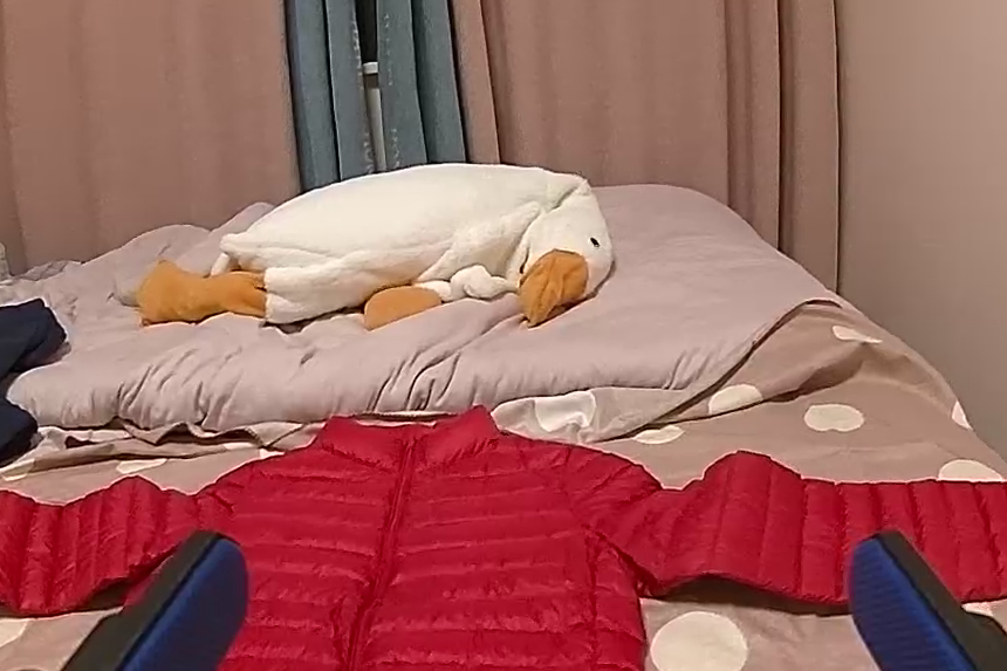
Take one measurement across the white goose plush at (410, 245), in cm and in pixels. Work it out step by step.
True span ≈ 57.3 cm
Edge pixels: (220, 249), (610, 241)
Span in pixels = √((610 - 220)² + (249 - 241)²) = 390 px
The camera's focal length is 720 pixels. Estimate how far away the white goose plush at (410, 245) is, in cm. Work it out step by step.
Depth = focal length · true span / span in pixels = 720 · 57.3 / 390 = 105.8 cm
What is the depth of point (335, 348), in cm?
82.8
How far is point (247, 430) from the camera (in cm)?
76.6
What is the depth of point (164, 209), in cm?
154.9
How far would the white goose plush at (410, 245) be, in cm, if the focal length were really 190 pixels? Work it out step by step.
Depth = focal length · true span / span in pixels = 190 · 57.3 / 390 = 27.9 cm
